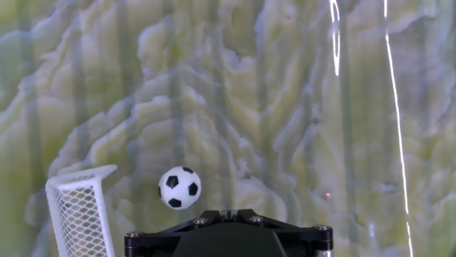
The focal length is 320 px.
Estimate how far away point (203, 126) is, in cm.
29.1
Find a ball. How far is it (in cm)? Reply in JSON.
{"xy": [179, 184], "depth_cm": 25.8}
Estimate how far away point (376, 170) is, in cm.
31.1
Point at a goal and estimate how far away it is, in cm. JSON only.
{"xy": [73, 188], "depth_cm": 22.4}
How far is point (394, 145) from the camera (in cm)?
31.2
